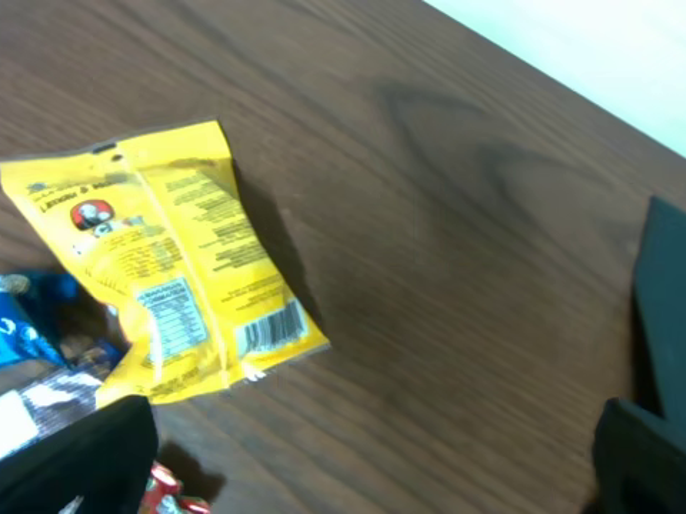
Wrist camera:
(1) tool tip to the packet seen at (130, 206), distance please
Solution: Roughly 18.5 cm
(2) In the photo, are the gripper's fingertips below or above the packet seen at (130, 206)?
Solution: Below
